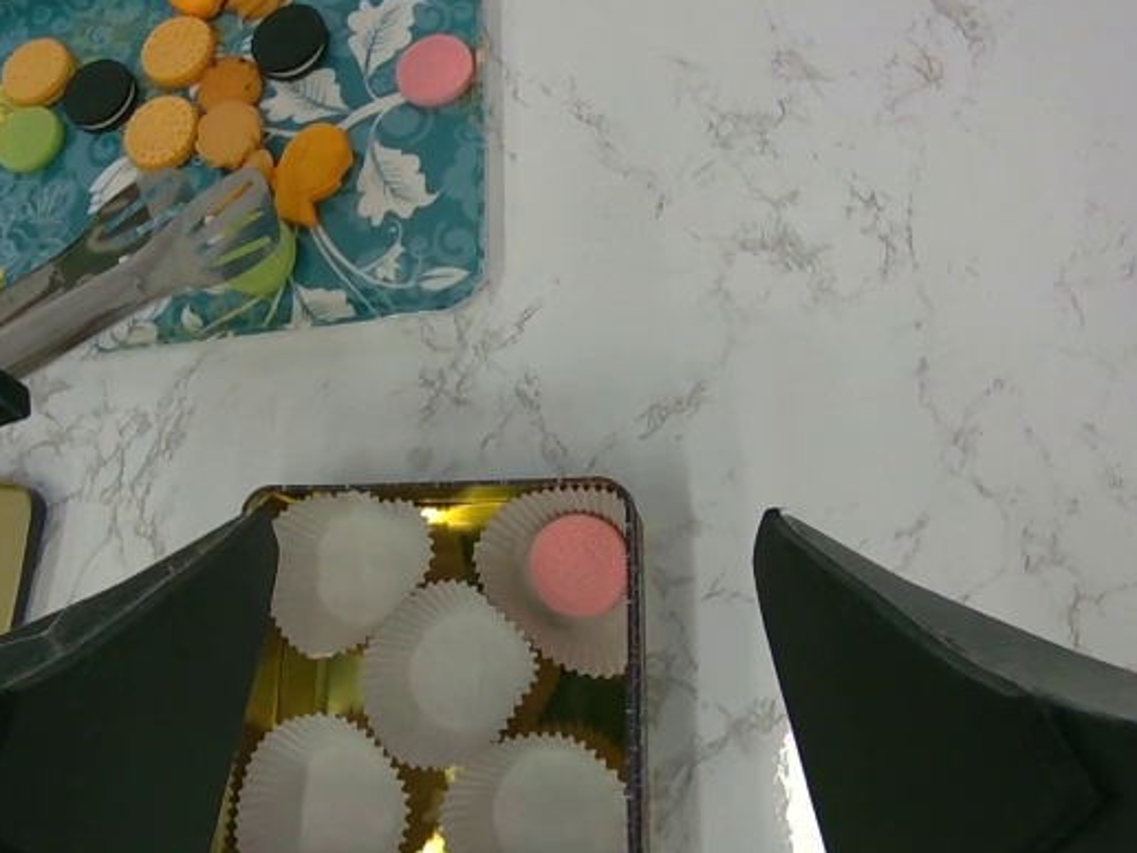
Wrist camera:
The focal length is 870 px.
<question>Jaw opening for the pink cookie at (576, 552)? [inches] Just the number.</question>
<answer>1.7</answer>
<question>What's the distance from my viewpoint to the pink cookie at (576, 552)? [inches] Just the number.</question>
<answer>14.8</answer>
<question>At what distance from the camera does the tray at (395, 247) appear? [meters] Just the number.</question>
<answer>0.454</answer>
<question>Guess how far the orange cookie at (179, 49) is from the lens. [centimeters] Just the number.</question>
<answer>51.1</answer>
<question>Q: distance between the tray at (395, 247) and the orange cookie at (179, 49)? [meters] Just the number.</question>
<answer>0.198</answer>
